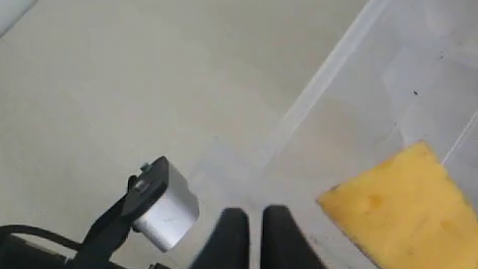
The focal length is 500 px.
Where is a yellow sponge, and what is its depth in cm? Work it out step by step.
Pixel: (410, 232)
Edge pixels: (369, 257), (462, 193)
Apparent size = √((462 - 369)² + (257 - 193)²) = 113 px
Physical size ≈ 3.4 cm
Depth = focal length × physical size / apparent size = 500 × 3.4 / 113 = 15.0 cm
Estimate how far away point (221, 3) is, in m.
0.534
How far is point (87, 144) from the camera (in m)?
0.500
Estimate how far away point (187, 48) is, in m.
0.519
